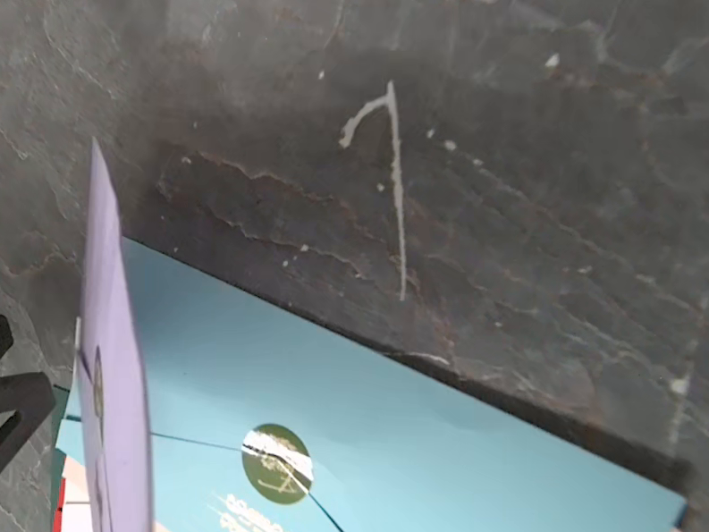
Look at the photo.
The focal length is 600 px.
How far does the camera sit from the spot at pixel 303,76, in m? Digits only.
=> 0.224
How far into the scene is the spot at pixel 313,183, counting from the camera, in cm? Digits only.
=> 22.8
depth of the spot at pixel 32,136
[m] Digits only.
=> 0.268
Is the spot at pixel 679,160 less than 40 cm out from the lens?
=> yep
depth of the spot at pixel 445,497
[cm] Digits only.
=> 22.7
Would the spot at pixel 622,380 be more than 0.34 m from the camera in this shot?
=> nope
